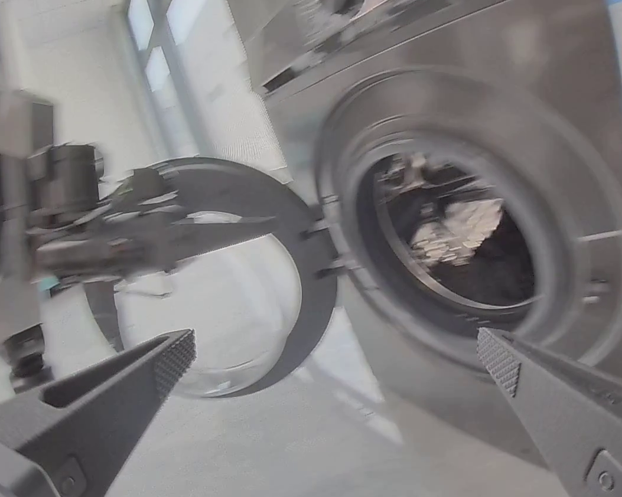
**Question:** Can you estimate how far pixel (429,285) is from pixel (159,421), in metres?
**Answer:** 0.956 m.

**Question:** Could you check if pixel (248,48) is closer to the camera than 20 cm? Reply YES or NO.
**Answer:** NO.

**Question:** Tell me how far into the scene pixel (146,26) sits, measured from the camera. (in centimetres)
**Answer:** 242.2 cm.

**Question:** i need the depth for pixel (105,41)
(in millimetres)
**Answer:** 2799 mm.

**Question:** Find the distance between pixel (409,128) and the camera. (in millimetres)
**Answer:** 298 mm.

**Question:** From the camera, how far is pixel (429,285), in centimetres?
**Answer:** 52.3 cm.

